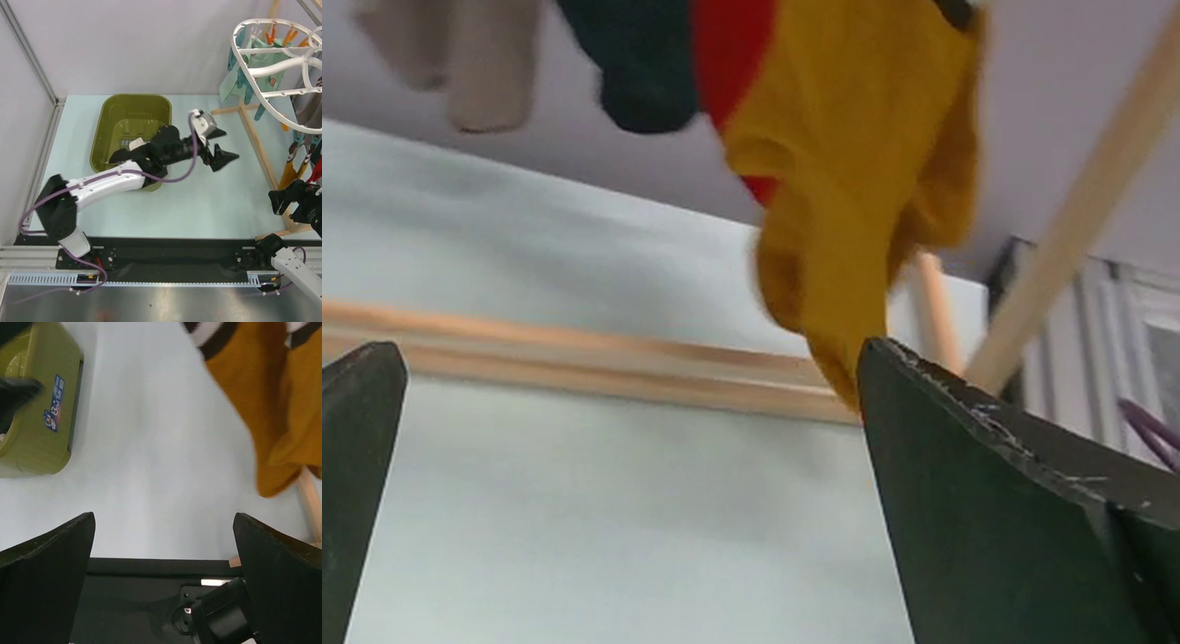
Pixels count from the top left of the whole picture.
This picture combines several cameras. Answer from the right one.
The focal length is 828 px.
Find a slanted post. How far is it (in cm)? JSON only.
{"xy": [1157, 113], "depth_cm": 33.7}
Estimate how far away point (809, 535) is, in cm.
46.0
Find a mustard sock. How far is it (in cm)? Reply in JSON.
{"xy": [862, 155], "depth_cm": 30.4}
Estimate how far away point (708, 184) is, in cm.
66.3
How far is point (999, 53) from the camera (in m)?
0.55
